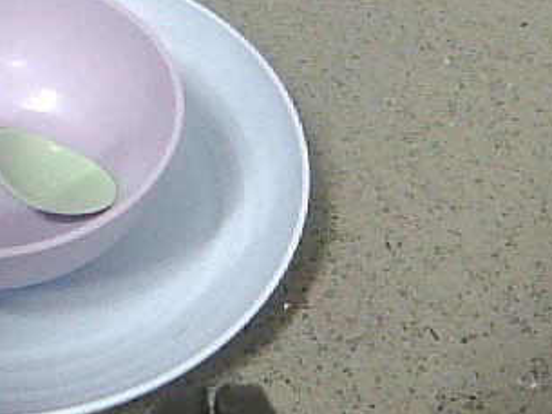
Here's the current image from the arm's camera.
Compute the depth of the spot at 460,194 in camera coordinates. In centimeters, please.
39.7 centimeters.
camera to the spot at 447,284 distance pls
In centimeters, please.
36.6 centimeters.
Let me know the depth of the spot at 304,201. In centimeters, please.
33.9 centimeters.
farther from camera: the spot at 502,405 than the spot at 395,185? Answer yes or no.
No.
